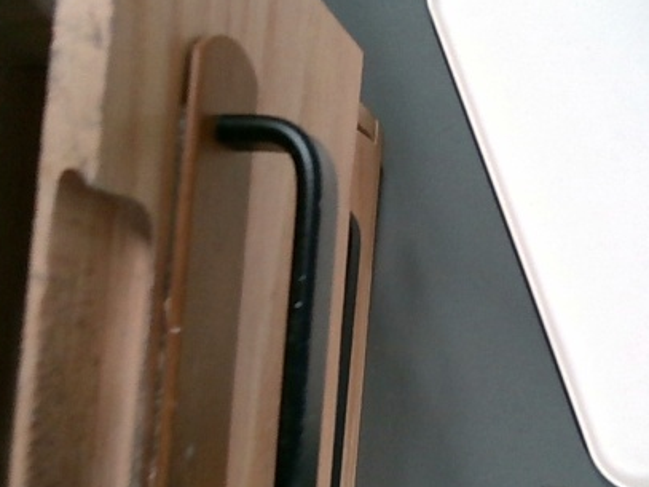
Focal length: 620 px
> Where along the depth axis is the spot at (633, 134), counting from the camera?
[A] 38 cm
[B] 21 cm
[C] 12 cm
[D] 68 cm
A
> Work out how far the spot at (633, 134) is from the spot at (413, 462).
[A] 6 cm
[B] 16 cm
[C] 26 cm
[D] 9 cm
C
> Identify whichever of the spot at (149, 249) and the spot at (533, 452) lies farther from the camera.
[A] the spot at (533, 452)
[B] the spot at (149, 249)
A
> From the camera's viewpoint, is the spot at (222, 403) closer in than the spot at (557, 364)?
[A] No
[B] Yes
B
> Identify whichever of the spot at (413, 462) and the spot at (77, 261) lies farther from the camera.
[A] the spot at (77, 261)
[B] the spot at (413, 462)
B
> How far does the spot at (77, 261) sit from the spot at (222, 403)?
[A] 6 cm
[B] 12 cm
A
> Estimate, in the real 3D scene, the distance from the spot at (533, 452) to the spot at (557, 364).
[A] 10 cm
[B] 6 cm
B
